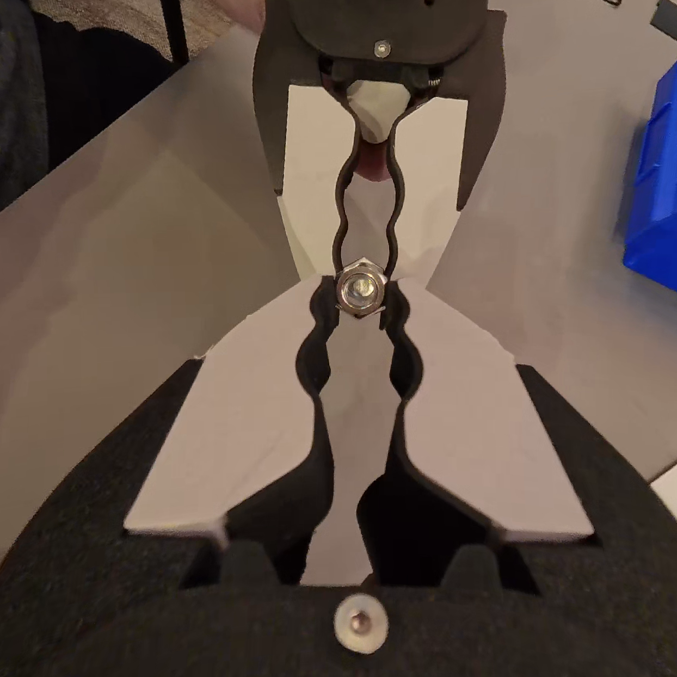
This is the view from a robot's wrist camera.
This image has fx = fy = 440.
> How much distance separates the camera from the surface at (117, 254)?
Looks like 27.2 centimeters.
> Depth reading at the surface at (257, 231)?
The camera is 29.2 centimeters from the surface at (257, 231).
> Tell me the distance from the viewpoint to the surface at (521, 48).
Approximately 40.5 centimeters.
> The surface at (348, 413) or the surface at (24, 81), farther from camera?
The surface at (24, 81), by depth.
